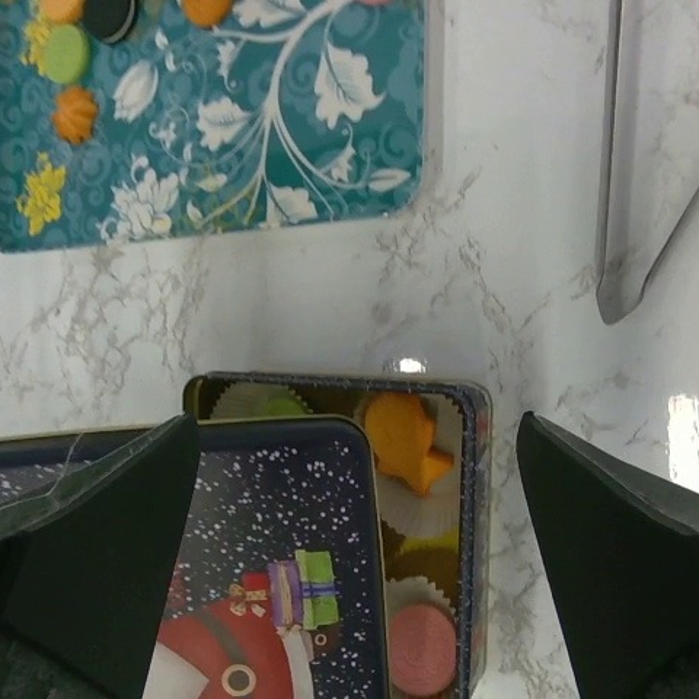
In image coordinates, the gripper lies on the following side of the teal flowered tray @ 280,117: right.
In the image, the sideways direction away from the pink cookie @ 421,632 for the gripper is left.
Along the image's vertical axis, the teal flowered tray @ 280,117 is displaced from the pink cookie in this direction: up.
